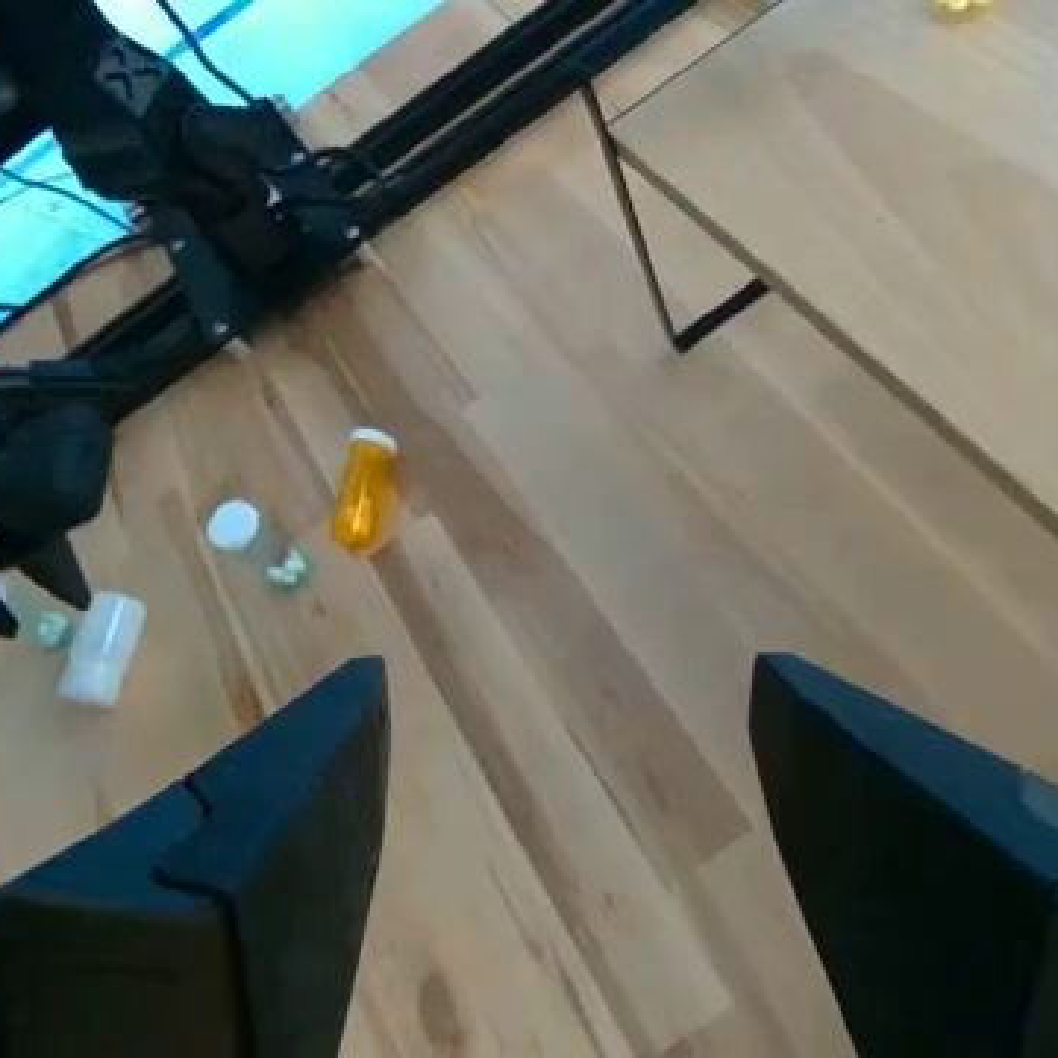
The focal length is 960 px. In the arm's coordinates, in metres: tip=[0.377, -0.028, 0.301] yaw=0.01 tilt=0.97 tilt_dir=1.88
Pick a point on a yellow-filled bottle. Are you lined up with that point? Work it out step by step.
Yellow-filled bottle: pixel (368, 489)
Going straight down, the gripper lands at: (846, 985)
Gap right in the picture ≈ -0.203 m
Gap up in the picture ≈ 0.252 m
Picture right, in the arm's axes = (cos(yaw), sin(yaw)) = (cos(0.01), sin(0.01)) = (1.000, 0.010)
Picture up, in the arm's axes = (-sin(yaw), cos(yaw)) = (-0.010, 1.000)
Move = gap right × picture right + gap up × picture up = -0.203 × (1.000, 0.010) + 0.252 × (-0.010, 1.000) = (-0.206, 0.250) m
Goal = tip + move = (0.377, -0.028) + (-0.206, 0.250) = (0.171, 0.222) m
Length of the move = √((-0.206)² + 0.250²) = 0.324 m
Lined up (within 0.02 m)? 0.324 ≥ 0.02, so no
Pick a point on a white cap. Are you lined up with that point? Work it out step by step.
White cap: pixel (236, 518)
Going straight down, the gripper lands at: (846, 985)
Gap right in the picture ≈ -0.250 m
Gap up in the picture ≈ 0.217 m
Picture right, in the arm's axes = (cos(yaw), sin(yaw)) = (cos(0.01), sin(0.01)) = (1.000, 0.010)
Picture up, in the arm's axes = (-sin(yaw), cos(yaw)) = (-0.010, 1.000)
Move = gap right × picture right + gap up × picture up = -0.250 × (1.000, 0.010) + 0.217 × (-0.010, 1.000) = (-0.252, 0.214) m
Goal = tip + move = (0.377, -0.028) + (-0.252, 0.214) = (0.125, 0.186) m
Length of the move = √((-0.252)² + 0.214²) = 0.331 m
Lined up (within 0.02 m)? 0.331 ≥ 0.02, so no
